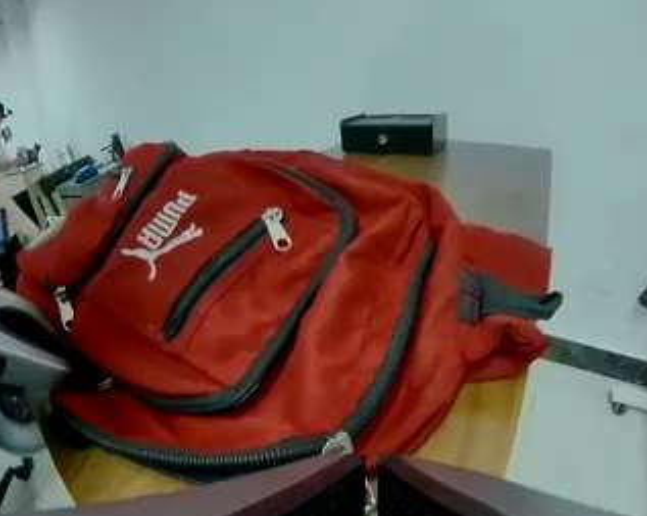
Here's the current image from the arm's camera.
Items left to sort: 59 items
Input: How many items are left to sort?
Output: 59 items
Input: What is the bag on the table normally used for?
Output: Carrying personal belongings
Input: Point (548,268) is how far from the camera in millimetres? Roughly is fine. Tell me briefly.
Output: That's 215mm.
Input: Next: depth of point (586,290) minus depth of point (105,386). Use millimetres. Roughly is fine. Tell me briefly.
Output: Roughly 497mm farther from the camera.
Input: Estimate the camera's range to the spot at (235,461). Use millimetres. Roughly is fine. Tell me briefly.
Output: Around 149mm.
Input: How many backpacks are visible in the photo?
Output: There is one backpack visible.
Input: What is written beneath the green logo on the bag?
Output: The logo on the bag is white rather than green, and it accompanies the word "PUMA".
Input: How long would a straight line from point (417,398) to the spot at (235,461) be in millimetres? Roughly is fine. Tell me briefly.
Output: It comes to 110mm.
